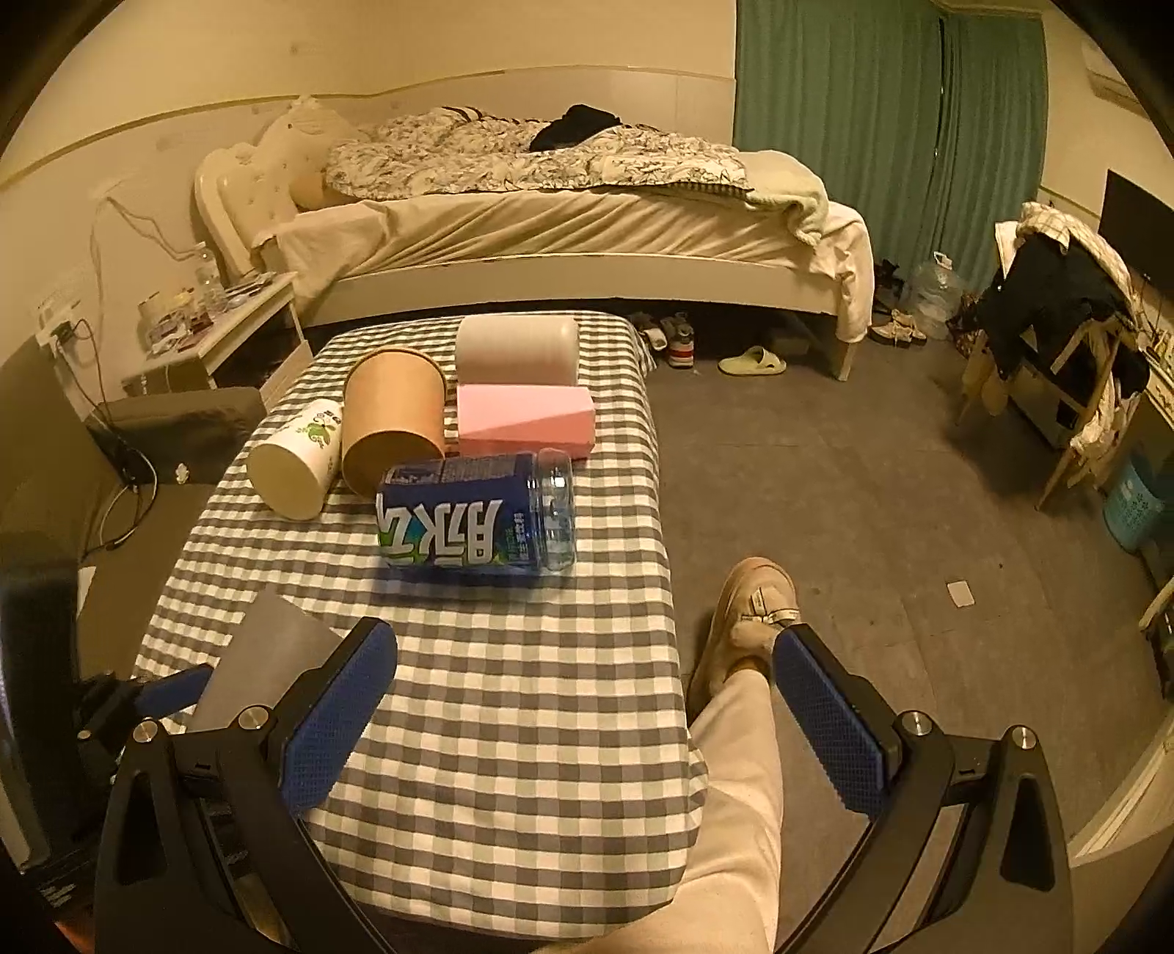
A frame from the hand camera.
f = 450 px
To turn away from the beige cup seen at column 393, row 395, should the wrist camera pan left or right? Right.
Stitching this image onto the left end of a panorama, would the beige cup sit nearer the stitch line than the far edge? No.
